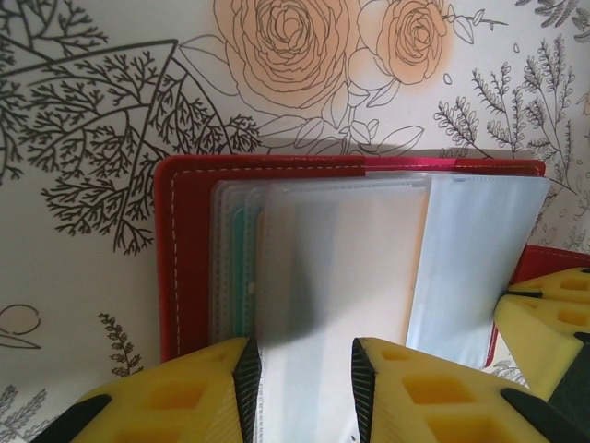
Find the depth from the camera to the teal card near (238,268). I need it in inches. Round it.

~3 inches

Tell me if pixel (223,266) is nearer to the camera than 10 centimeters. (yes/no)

Yes

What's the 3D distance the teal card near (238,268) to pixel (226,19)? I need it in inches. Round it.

~2 inches

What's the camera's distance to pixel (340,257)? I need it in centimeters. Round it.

~10 centimeters

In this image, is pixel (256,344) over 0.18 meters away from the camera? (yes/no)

No

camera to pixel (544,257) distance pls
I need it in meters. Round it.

~0.16 meters

